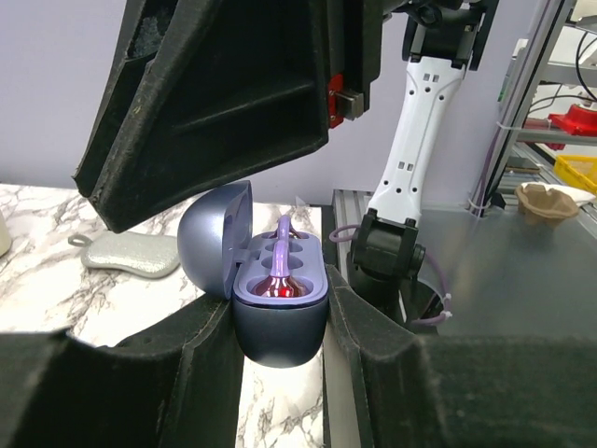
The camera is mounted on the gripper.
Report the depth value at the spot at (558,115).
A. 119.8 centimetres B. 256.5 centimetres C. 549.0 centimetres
A
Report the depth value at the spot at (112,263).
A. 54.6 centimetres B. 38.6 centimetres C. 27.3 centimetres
A
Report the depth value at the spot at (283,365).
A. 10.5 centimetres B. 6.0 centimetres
A
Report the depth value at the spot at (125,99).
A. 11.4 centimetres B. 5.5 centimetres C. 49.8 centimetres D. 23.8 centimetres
A
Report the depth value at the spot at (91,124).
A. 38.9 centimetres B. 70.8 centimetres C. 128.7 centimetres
B
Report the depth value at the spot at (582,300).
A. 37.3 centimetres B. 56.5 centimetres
B
